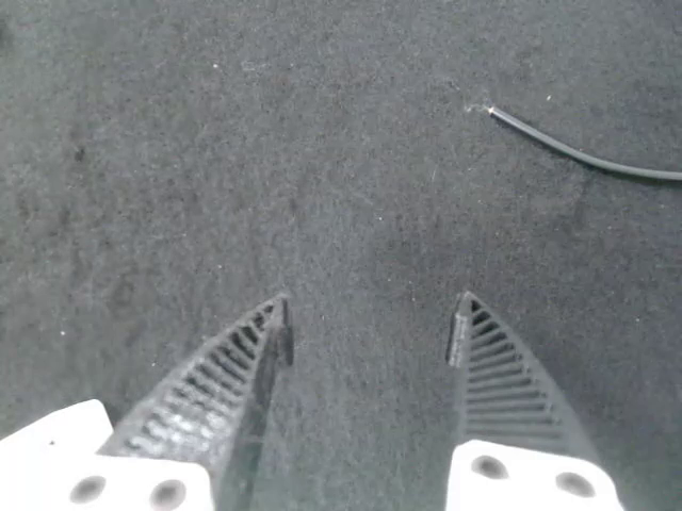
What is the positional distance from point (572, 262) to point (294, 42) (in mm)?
126

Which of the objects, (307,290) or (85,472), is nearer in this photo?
(85,472)

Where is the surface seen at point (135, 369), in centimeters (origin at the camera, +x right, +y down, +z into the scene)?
(-7.3, 4.4, 17.7)

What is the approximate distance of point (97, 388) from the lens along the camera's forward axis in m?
0.179

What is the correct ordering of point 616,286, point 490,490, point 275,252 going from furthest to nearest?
point 275,252 > point 616,286 > point 490,490

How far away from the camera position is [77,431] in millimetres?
159

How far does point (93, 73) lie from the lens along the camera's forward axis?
0.653 ft

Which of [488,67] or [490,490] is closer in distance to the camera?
[490,490]

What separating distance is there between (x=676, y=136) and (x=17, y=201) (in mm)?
241

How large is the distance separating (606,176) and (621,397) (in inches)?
2.68

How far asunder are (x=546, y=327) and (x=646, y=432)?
40mm

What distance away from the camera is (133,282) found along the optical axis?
18.2 centimetres

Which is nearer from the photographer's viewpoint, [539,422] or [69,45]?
[539,422]

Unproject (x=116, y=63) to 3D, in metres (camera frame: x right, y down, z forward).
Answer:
(-0.089, -0.075, 0.197)

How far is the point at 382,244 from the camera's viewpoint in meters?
0.166

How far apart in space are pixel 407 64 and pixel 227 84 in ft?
0.224

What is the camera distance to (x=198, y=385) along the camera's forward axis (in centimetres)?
9.6

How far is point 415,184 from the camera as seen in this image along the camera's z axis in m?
0.166

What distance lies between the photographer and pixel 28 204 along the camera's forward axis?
19.6cm

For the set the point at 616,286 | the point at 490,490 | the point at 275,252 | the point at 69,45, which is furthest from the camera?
the point at 69,45

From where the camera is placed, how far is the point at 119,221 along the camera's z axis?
18.7 centimetres

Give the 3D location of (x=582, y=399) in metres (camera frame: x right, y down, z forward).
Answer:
(0.074, 0.046, 0.146)
